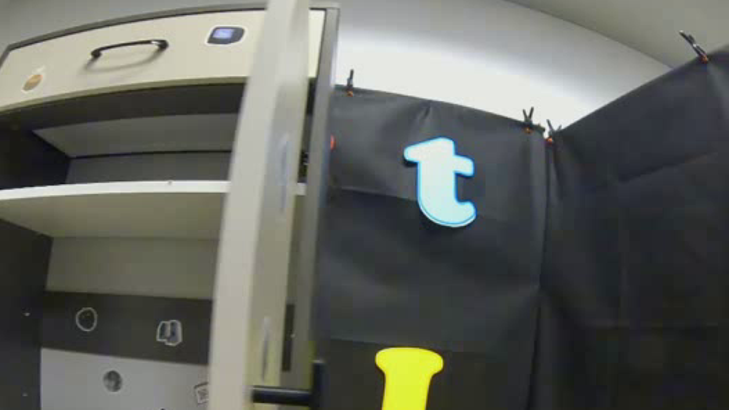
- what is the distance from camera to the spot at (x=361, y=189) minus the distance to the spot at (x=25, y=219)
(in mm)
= 499
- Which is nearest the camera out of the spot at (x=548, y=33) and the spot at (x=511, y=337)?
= spot at (x=511, y=337)
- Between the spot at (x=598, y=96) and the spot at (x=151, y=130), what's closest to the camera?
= spot at (x=151, y=130)
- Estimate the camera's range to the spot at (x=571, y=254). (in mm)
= 1001
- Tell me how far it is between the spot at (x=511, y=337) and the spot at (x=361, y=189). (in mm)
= 541
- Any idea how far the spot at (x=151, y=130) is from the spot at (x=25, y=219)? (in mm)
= 273
